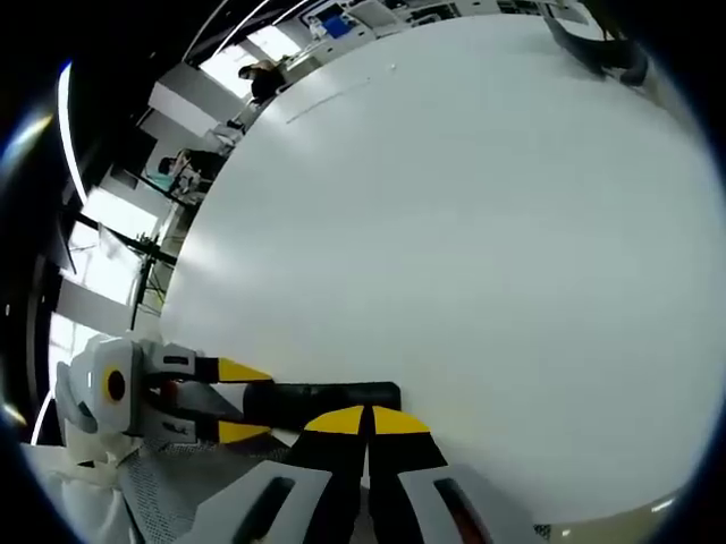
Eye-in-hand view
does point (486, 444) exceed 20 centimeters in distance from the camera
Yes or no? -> No
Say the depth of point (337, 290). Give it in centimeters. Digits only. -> 18.8
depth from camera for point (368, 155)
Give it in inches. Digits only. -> 9.0
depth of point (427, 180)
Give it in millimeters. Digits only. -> 176
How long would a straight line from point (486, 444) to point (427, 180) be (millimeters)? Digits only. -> 191
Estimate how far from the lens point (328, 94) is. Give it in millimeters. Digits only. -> 401
